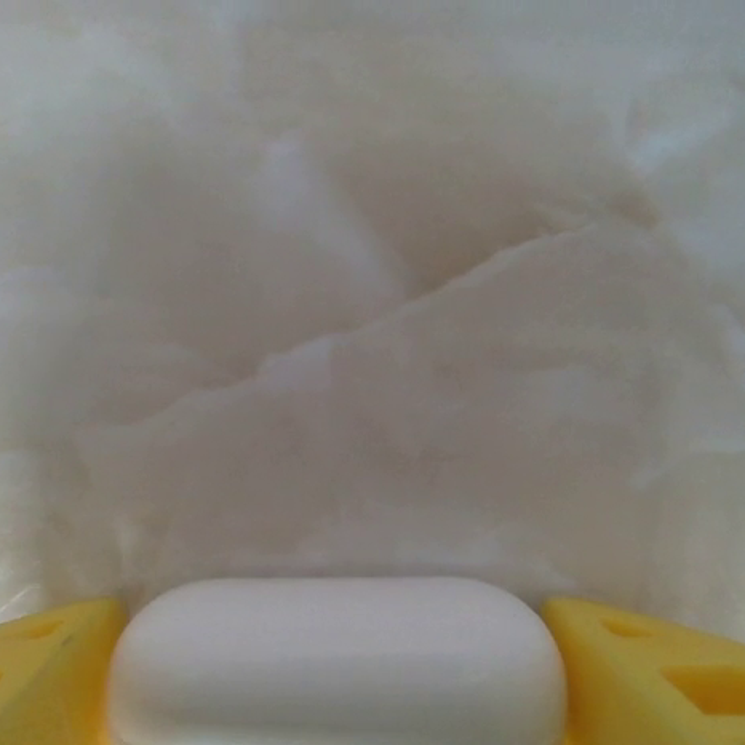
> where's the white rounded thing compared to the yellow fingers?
the white rounded thing is between the two yellow fingers.
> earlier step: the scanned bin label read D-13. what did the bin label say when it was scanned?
the bin label said D-13.
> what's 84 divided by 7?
it's 12
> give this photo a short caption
gripper holding a smooth white object
> Is the white charging case at pixel (x=336, y=670) positioned less than 2 inches from the arm's fingertips? Reply YES or NO.
YES
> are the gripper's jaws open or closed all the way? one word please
open
